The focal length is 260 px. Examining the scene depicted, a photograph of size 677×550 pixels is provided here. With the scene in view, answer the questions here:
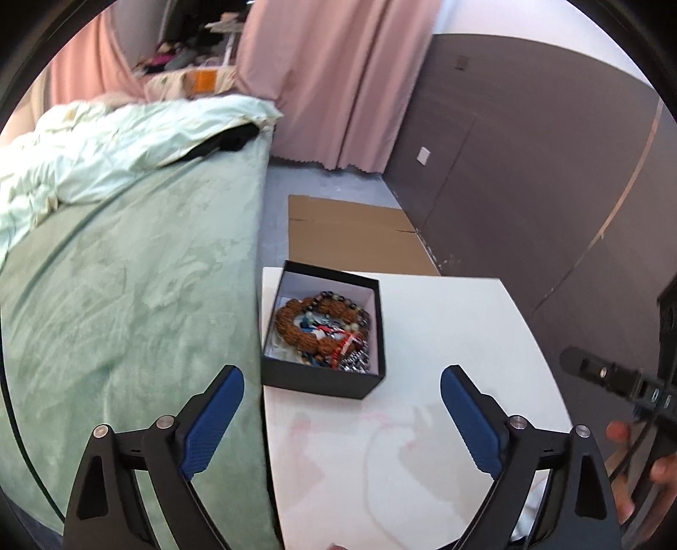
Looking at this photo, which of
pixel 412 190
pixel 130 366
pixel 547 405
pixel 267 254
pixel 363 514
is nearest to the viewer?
pixel 363 514

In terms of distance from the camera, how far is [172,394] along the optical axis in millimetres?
196

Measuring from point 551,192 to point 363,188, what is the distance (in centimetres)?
116.4

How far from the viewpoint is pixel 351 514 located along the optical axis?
0.166m

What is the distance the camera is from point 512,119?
64.6 centimetres

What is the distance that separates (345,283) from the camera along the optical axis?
0.924ft

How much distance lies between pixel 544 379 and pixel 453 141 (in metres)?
1.111

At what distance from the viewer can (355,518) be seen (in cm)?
16.4

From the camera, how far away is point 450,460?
0.708ft

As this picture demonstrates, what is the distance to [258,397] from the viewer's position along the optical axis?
0.226 m

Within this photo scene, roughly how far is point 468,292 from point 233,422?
1.276ft

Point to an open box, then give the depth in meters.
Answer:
(322, 381), 0.213 meters

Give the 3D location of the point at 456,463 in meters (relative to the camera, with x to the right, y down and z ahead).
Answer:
(0.122, 0.179, 0.214)

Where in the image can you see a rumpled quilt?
[106,148]

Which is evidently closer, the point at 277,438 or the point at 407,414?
the point at 277,438

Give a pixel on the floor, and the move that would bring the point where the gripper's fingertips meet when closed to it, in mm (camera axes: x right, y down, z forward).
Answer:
(305,178), offset (-216, -745, 1343)

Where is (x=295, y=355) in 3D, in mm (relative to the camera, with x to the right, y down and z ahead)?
(-43, 58, 243)

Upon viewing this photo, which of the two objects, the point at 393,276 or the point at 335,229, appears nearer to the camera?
the point at 393,276

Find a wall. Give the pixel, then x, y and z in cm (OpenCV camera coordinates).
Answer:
[529, 148], at (64.8, -50.0, 61.3)

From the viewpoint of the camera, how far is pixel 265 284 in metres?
0.310

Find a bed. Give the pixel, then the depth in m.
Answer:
[127,296], 0.240 m

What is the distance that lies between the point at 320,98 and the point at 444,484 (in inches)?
64.43

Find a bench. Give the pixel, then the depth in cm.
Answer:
(444, 339), 32.7 cm
